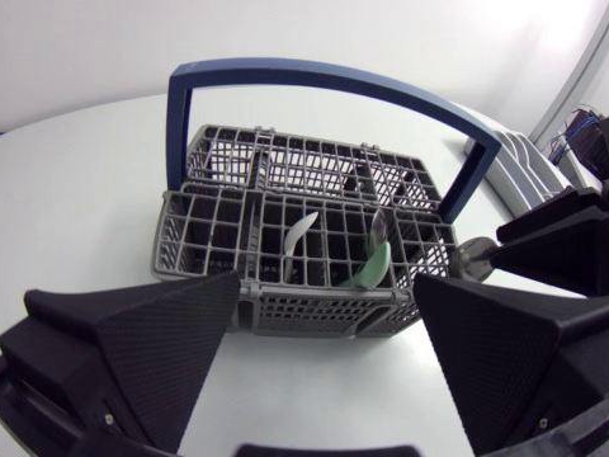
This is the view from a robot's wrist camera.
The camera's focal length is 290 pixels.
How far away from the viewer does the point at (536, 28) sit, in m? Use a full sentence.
The point at (536, 28) has a depth from the camera of 0.551 m.
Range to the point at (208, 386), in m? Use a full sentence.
Along the camera's viewing axis, the point at (208, 386) is 0.218 m out.
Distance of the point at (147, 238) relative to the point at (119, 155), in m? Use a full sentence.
In the real scene, the point at (119, 155) and the point at (147, 238) are separated by 0.159 m, point to point.
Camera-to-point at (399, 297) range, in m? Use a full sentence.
From the viewpoint of this photo, the point at (399, 297) is 0.172 m away.
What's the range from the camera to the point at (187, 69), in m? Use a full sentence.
As far as I can tell, the point at (187, 69) is 0.123 m from the camera.
